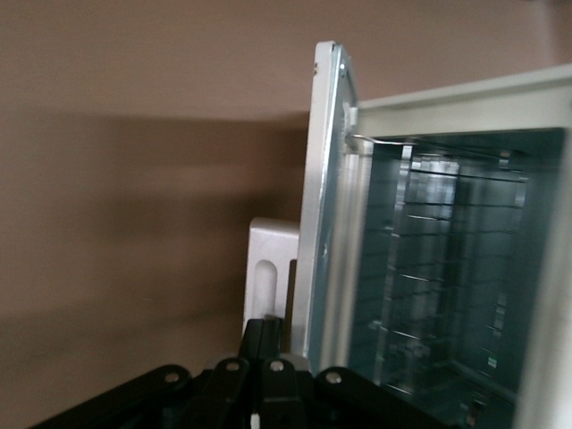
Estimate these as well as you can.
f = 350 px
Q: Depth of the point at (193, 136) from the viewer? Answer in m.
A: 0.254
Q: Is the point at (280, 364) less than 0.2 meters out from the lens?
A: Yes
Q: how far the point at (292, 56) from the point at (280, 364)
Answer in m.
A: 0.258
